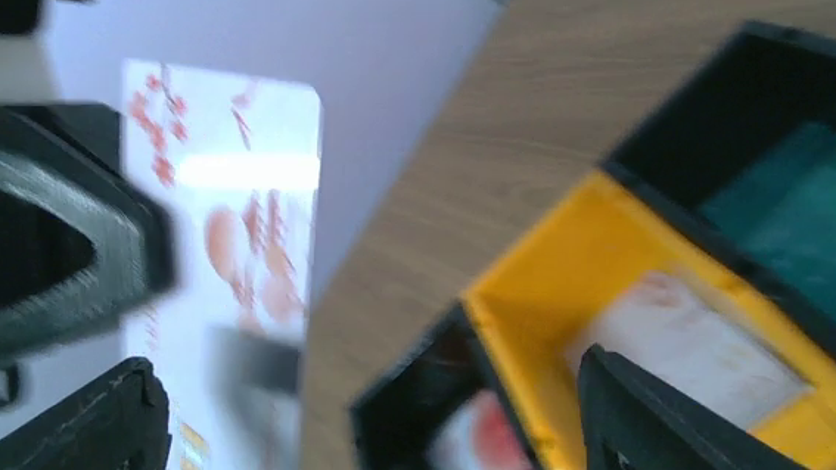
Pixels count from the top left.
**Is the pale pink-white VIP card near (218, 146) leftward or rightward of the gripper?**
Left.

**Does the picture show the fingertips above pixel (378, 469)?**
Yes.

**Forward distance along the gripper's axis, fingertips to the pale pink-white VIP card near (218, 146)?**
16 millimeters.

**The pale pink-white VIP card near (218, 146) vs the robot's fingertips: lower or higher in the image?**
Higher.

